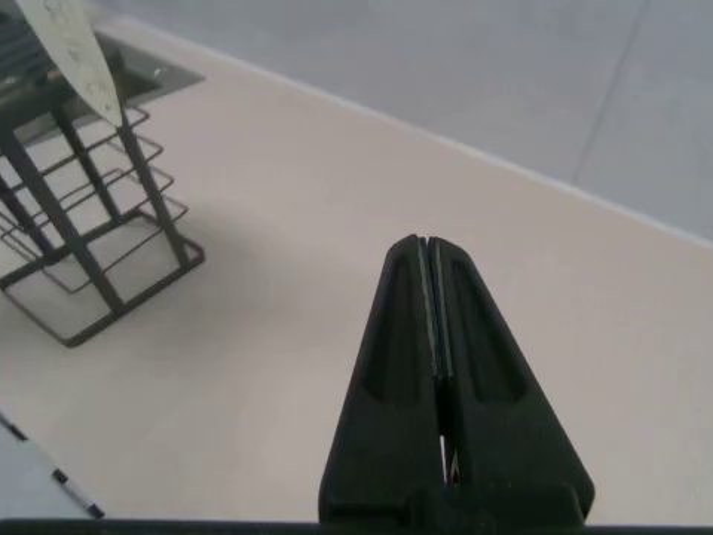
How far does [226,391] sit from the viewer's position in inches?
14.61

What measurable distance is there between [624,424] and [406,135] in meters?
0.445

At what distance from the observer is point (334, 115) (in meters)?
0.688

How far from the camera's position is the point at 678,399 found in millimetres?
365

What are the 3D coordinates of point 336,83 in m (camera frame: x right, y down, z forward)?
(-0.028, -0.261, 0.693)

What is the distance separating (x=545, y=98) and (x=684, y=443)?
36.7 centimetres

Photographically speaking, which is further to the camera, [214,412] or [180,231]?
[180,231]

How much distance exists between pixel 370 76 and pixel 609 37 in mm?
301

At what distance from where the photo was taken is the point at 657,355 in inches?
15.58

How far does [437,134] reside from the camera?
2.087ft

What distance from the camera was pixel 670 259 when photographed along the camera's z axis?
48.2cm

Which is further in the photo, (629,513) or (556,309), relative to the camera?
(556,309)

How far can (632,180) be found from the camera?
0.515 meters

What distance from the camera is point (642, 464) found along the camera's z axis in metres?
0.328

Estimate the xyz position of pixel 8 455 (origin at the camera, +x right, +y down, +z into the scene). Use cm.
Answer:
(-23.3, 12.6, 34.2)

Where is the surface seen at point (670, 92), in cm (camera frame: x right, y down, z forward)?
(30.2, -16.8, 44.4)

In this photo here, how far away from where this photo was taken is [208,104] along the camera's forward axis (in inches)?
27.98

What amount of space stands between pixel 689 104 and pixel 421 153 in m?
0.298

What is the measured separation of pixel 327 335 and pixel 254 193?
22.1 centimetres

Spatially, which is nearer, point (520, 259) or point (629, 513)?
point (629, 513)

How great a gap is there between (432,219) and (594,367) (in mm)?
222
